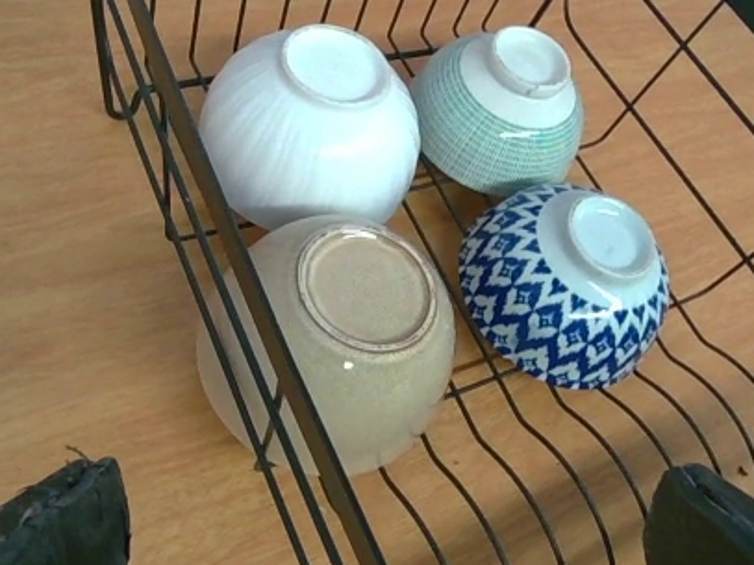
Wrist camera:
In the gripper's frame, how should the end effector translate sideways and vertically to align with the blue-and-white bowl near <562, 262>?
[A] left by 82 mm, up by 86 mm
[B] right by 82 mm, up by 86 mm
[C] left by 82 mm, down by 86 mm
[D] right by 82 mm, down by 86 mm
[D] right by 82 mm, down by 86 mm
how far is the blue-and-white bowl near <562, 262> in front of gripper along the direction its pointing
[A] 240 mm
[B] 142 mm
[A] 240 mm
